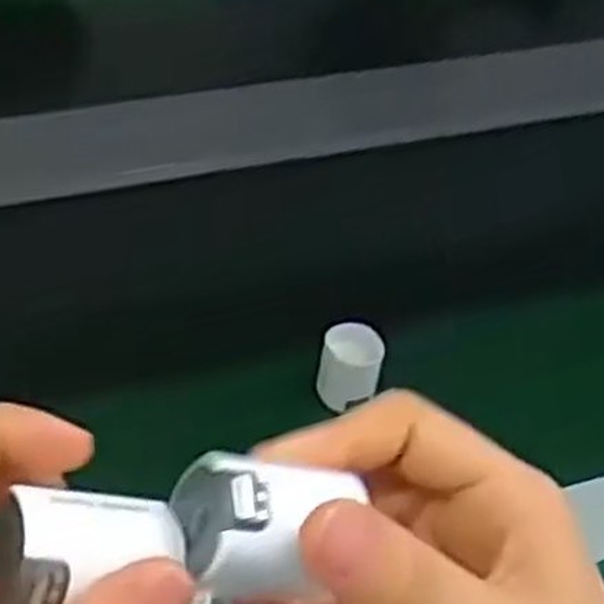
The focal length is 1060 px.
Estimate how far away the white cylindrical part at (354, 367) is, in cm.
55.2
